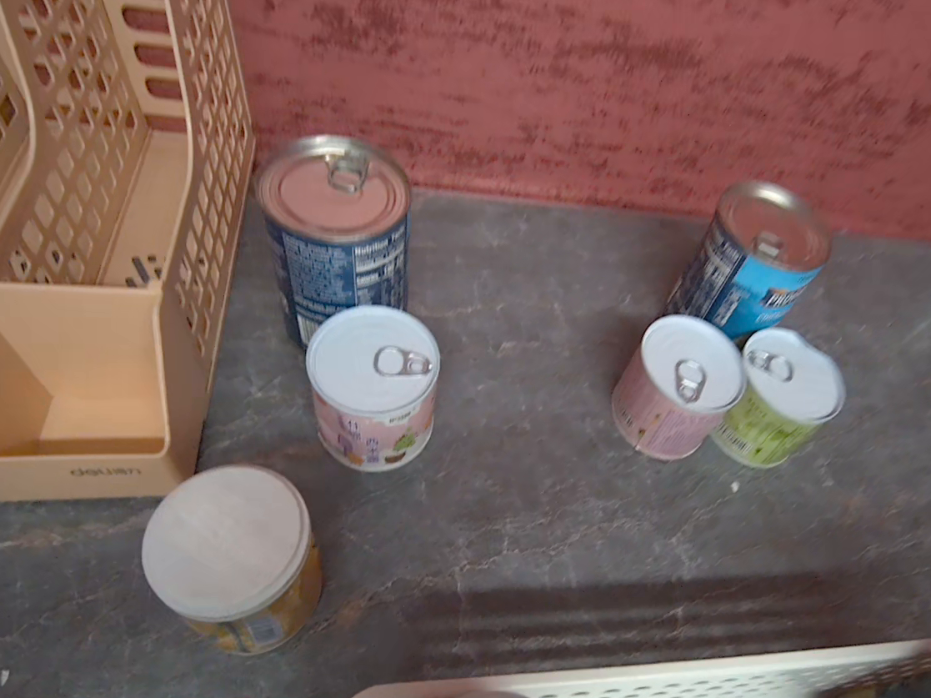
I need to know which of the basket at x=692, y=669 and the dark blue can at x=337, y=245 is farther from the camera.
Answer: It would be the dark blue can.
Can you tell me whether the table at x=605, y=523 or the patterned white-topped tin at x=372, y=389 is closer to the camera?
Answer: Should be the patterned white-topped tin.
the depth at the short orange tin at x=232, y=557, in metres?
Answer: Looks like 0.243 metres.
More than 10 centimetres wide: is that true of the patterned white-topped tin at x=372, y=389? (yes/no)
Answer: no
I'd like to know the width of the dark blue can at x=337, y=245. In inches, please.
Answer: It's about 3.0 inches across.
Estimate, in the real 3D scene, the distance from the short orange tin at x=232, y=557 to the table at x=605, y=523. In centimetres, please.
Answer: It comes to 22.1 centimetres.
